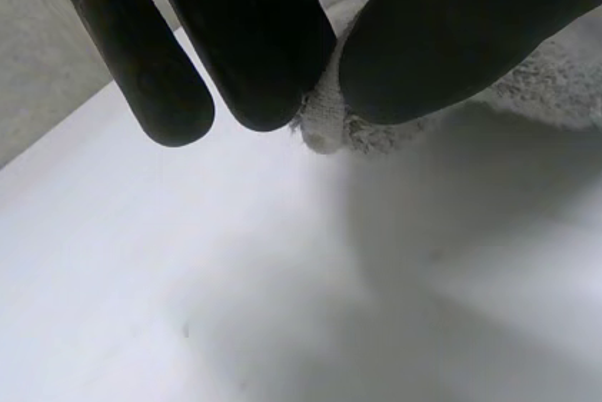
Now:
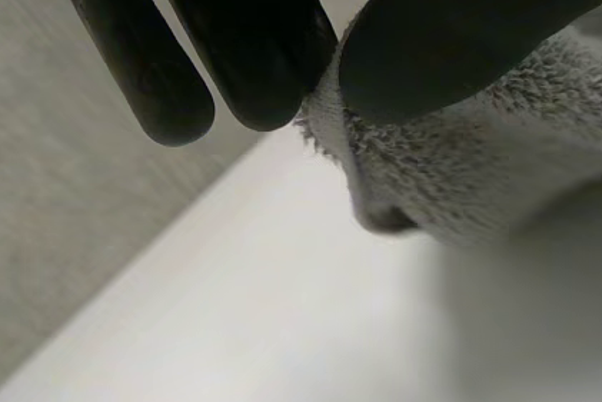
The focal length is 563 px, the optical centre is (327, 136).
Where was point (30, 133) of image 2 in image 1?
out of view
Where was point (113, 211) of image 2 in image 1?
[19, 81]
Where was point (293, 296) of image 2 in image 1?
[201, 160]
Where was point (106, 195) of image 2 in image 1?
[11, 63]
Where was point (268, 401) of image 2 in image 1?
[160, 257]
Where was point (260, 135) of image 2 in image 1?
hidden
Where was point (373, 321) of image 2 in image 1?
[279, 178]
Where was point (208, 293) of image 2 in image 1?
[113, 163]
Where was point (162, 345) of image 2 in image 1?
[60, 212]
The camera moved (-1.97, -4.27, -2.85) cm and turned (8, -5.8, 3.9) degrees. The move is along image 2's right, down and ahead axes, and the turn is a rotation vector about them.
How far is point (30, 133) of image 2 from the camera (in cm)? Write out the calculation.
Same point in image 1: out of view, so can't triangulate
Depth by eye ≈ 66.6 cm
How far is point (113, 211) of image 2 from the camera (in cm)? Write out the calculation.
Same point in image 1: (19, 81)
Lens distortion: small
Corrected for the turn = (19, 81) rotated by (-8, 5.8, -3.9) degrees = (90, 179)
Disparity in y = 179 − 211 = -32 px
Pixels from centre = 179 − 136 = 43 px
Depth = (focal length × move down − pixels from centre × move ahead) / disparity = (563 × (-4.27) − 43 × (-2.85)) / (-32) = (-2404.01 − (-122.55)) / (-32) = -2281.46 / (-32) = 71.3 cm
